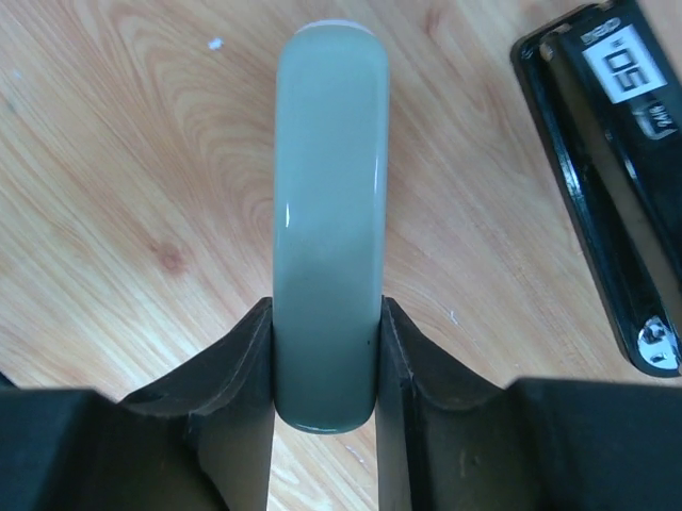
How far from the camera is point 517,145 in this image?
176mm

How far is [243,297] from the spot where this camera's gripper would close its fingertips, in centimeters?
6.3

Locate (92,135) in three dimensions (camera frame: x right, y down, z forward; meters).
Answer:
(-0.102, -0.049, 0.183)

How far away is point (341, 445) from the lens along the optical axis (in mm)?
228

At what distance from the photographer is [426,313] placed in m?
0.201

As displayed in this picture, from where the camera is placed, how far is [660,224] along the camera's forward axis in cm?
13.4

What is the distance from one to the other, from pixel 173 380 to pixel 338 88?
7.3 cm

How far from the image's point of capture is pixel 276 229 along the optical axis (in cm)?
11.3

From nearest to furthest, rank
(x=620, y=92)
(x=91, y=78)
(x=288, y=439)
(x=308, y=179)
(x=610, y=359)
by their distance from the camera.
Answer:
1. (x=308, y=179)
2. (x=620, y=92)
3. (x=91, y=78)
4. (x=610, y=359)
5. (x=288, y=439)

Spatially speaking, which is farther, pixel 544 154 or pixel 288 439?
pixel 288 439

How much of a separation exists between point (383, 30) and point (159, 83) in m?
0.088

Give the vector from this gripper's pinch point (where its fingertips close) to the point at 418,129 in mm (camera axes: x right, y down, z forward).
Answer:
(41, -65, 26)

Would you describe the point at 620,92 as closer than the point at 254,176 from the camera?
Yes

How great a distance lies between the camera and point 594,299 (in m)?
0.195

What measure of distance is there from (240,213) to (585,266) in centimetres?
14.4

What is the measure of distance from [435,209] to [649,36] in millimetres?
85

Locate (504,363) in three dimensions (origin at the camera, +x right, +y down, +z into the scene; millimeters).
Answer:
(73, 48, 207)

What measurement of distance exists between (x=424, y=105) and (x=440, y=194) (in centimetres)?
3.5

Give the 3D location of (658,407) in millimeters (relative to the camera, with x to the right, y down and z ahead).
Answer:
(23, 11, 33)

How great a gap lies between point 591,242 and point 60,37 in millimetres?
220

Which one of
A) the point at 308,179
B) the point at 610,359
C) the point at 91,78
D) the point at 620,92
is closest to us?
the point at 308,179

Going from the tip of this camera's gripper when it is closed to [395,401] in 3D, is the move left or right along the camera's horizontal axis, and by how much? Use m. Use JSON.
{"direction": "right", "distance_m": 0.022}

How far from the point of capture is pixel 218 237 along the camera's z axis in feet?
0.638

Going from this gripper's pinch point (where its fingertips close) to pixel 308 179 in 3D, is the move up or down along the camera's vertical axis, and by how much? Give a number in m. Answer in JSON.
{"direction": "up", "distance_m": 0.035}

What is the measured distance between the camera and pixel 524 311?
0.651 ft

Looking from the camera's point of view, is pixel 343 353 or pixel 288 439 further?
pixel 288 439

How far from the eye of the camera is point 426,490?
6.6 cm
